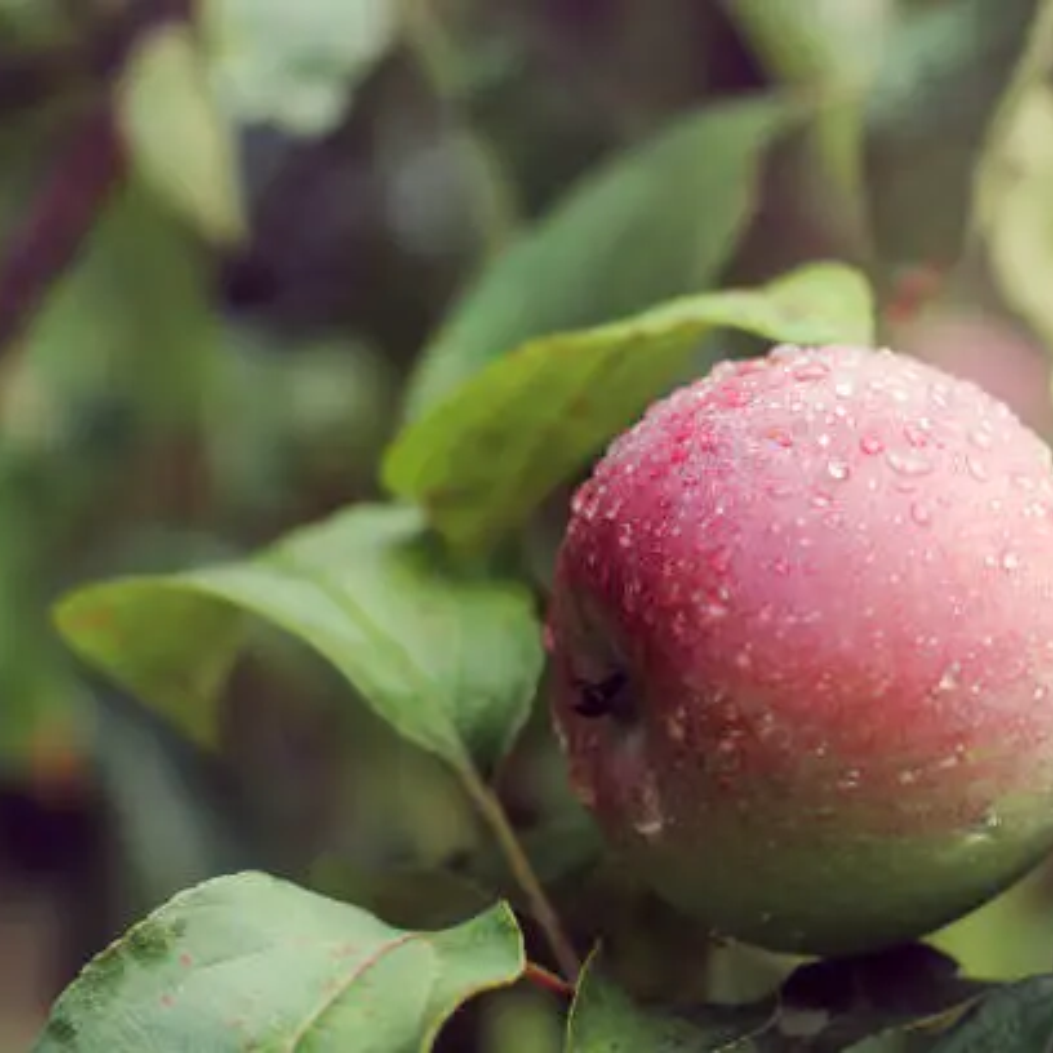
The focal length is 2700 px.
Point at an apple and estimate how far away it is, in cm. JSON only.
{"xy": [832, 651], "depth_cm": 30.6}
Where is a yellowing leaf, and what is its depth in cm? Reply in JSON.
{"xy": [181, 132], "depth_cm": 50.7}
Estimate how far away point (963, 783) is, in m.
0.310
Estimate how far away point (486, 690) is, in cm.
35.6
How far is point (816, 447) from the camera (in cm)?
31.5
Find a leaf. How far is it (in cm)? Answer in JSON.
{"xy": [347, 620], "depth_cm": 36.3}
